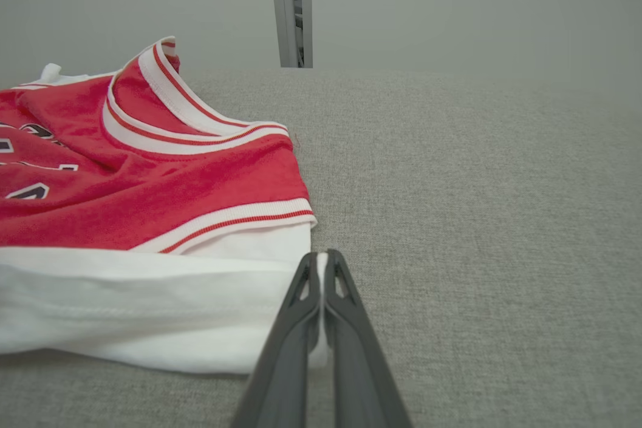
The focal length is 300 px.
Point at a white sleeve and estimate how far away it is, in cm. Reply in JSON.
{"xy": [160, 311], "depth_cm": 11.4}
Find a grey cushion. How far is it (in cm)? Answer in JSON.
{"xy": [510, 201], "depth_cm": 17.5}
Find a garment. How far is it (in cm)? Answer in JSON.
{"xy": [87, 164], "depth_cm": 17.5}
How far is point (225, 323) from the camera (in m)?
0.115
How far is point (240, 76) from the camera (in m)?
0.305
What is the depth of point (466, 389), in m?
0.110
